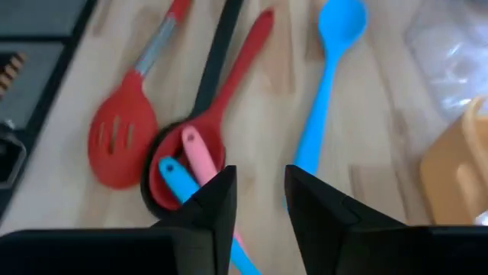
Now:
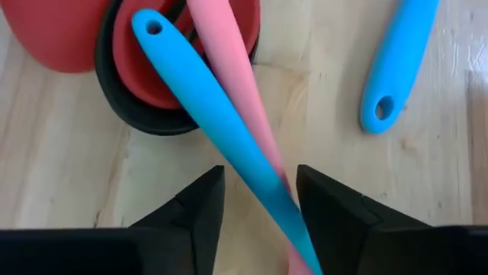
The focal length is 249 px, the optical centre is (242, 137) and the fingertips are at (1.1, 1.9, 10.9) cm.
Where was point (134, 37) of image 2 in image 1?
[159, 173]
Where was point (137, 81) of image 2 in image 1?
[159, 198]
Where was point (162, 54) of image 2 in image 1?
[173, 181]
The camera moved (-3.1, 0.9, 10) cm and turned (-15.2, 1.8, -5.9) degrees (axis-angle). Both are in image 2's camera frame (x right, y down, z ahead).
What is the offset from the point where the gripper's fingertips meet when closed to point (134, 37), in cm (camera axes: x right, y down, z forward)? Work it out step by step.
Match in image 1: (159, 173)
Lens distortion: small
Without the rotation = (159, 173) rotated by (15.2, -1.8, 5.9) degrees = (150, 97)
Shift in y = 97 − 37 = 60 px
Pixels from centre = 97 − 137 = -40 px
Depth = (focal length × move down − pixels from centre × move ahead) ÷ shift = (249 × 0.9 − (-40) × 10) ÷ 60 = (224.1 − (-400)) ÷ 60 = 624.1 ÷ 60 = 10.4 cm
Right of the camera = (x − centre x) × depth ÷ focal length = (134 − 242) × 10.4 ÷ 249 = -4.5 cm
Down from the camera = (y − centre y) × depth ÷ focal length = (37 − 137) × 10.4 ÷ 249 = -4.2 cm
Offset = (right, down, depth) − fingertips = (-4.5, -4.2, 10.4) − (1.1, 1.9, 10.9) = (-5.6, -6.1, -0.5) cm
Between the fingers? no
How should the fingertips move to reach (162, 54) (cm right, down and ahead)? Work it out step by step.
Match in image 1: (173, 181)
Lens distortion: small
Without the rotation = (173, 181) rotated by (15.2, -1.8, 5.9) degrees = (164, 107)
Shift in y = 107 − 54 = 53 px
Pixels from centre = 107 − 137 = -30 px
Depth = (focal length × move down − pixels from centre × move ahead) ÷ shift = (249 × 0.9 − (-30) × 10) ÷ 53 = (224.1 − (-300)) ÷ 53 = 524.1 ÷ 53 = 9.9 cm
Right of the camera = (x − centre x) × depth ÷ focal length = (162 − 242) × 9.9 ÷ 249 = -3.2 cm
Down from the camera = (y − centre y) × depth ÷ focal length = (54 − 137) × 9.9 ÷ 249 = -3.3 cm
Offset = (right, down, depth) − fingertips = (-3.2, -3.3, 9.9) − (1.1, 1.9, 10.9) = (-4.3, -5.2, -1.0) cm
Between the fingers? no
